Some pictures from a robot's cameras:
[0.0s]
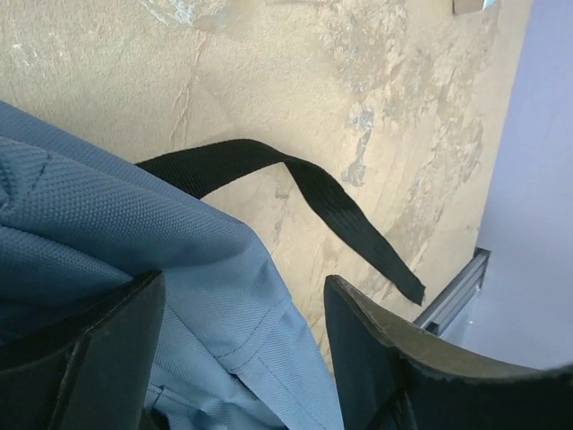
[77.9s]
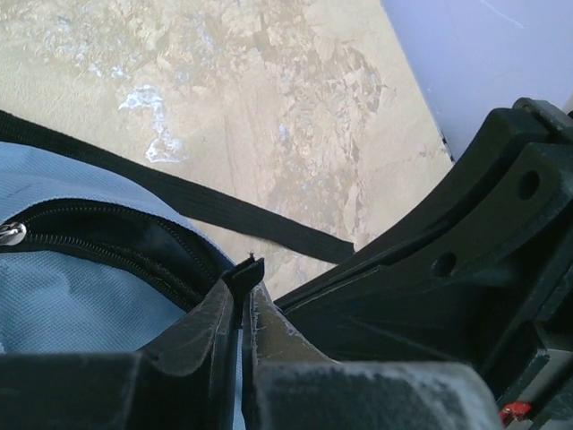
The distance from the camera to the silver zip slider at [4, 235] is 16.9 cm.
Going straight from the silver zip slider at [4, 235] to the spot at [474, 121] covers 55.9 cm.
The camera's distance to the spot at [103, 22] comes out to 25.1 cm.
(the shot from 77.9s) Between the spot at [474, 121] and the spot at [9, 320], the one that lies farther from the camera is the spot at [474, 121].
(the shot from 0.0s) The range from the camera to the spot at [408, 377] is 6.8 cm.
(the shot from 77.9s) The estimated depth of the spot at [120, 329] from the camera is 19.8 cm.
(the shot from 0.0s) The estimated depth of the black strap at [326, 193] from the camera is 26.5 cm.
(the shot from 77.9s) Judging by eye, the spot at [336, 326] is 15.3 cm from the camera.
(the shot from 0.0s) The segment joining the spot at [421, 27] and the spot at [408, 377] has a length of 29.4 cm.
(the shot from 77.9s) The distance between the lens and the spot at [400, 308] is 14.4 cm.
